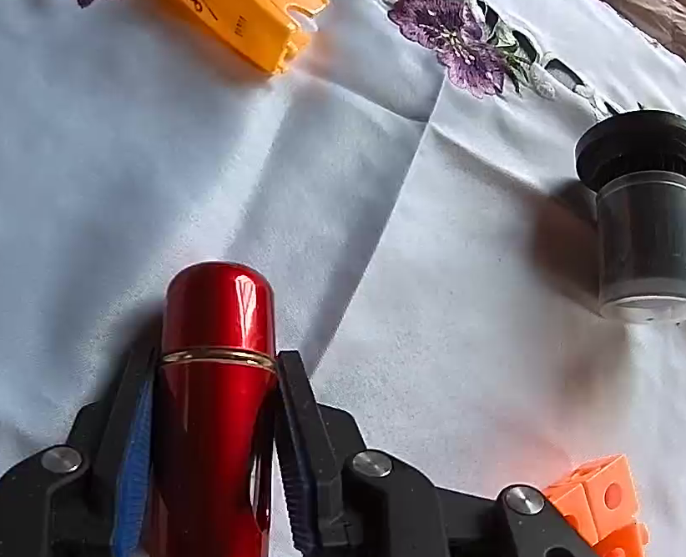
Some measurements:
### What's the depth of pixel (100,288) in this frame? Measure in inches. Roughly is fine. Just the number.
5

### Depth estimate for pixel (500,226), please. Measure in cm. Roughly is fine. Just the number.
17

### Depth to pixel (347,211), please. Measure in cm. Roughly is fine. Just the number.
15

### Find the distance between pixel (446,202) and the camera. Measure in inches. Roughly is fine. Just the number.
7

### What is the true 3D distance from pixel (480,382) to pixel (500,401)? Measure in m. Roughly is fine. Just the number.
0.01

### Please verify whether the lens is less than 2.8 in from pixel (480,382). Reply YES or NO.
NO

